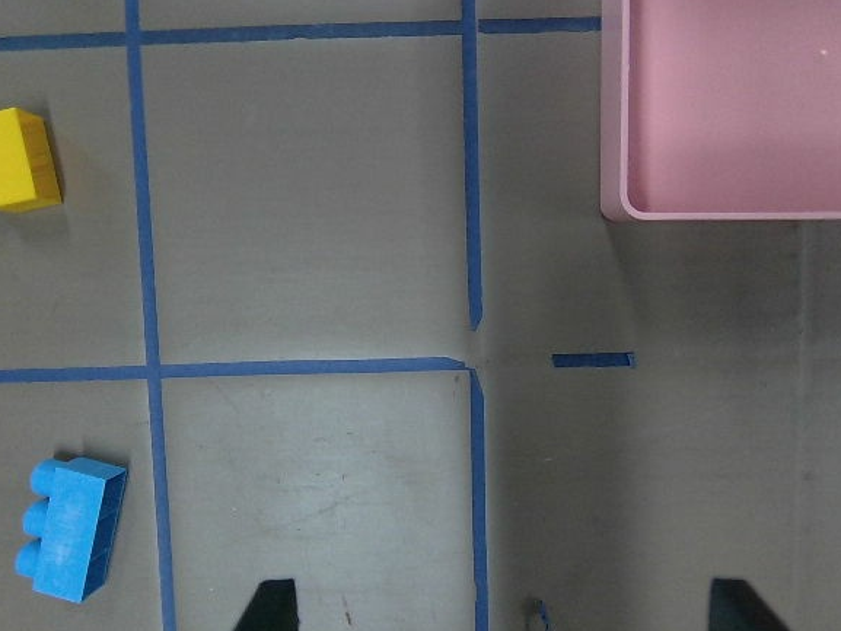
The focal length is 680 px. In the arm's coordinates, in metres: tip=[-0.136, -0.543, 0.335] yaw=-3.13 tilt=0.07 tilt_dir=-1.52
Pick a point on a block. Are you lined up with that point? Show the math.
Block: at (75, 522)
Where the gripper would land: (478, 404)
Offset right in the picture ≈ -0.290 m
Offset up in the picture ≈ -0.075 m
Picture right, in the arm's axes = (cos(yaw), sin(yaw)) = (cos(-3.13), sin(-3.13)) = (-1.000, -0.012)
Picture up, in the arm's axes = (-sin(yaw), cos(yaw)) = (0.012, -1.000)
Move = offset right * picture right + offset up * picture up = -0.290 * (-1.000, -0.012) + (-0.075) * (0.012, -1.000) = (0.289, 0.078) m
New position = tip + move = (-0.136, -0.543) + (0.289, 0.078) = (0.153, -0.465) m
Length of the move = sqrt(0.289^2 + 0.078^2) = 0.299 m
Lined up (within 0.02 m)? 0.299 >= 0.02, so no
